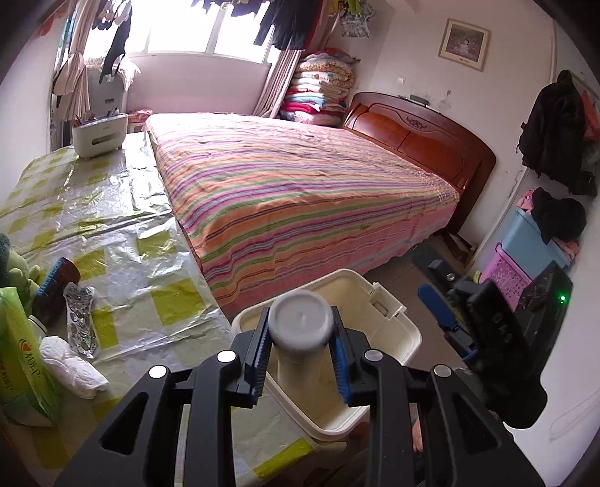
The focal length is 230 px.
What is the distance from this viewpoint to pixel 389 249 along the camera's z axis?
39.65 inches

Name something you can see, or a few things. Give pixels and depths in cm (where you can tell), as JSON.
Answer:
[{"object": "table", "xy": [124, 232], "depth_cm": 28.9}, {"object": "white plastic bottle", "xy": [302, 321], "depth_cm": 10.3}, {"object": "green plush toy", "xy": [18, 270]}, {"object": "white organizer", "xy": [99, 135]}, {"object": "cream trash bin", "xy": [401, 326], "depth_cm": 30.3}, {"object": "striped bed", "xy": [300, 195], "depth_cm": 52.8}]

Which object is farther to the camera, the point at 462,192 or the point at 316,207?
the point at 462,192

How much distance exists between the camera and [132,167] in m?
0.461

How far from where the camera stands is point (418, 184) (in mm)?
1194

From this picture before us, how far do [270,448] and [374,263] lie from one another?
913 mm

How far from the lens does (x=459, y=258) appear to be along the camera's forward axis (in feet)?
5.392

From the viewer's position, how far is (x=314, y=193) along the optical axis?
558 millimetres

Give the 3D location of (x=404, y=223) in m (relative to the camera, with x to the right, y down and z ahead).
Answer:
(0.472, -0.138, 0.958)

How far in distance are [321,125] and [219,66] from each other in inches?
57.93

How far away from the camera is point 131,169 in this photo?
45.3 centimetres

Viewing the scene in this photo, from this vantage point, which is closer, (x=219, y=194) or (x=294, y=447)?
(x=294, y=447)

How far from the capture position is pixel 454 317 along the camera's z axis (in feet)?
0.633

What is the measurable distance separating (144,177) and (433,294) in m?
0.604

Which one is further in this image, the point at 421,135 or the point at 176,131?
the point at 421,135

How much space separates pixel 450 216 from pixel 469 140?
75.7 centimetres

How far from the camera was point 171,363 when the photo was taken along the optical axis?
7.09 inches

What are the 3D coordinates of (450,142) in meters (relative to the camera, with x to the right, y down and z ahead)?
(1.374, -1.026, 1.587)
